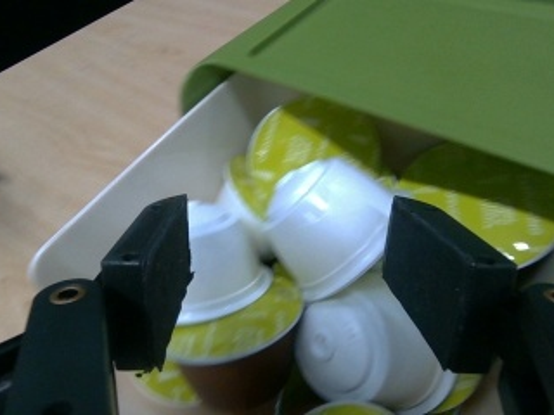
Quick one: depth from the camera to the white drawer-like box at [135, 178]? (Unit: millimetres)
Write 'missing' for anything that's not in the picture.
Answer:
132 millimetres
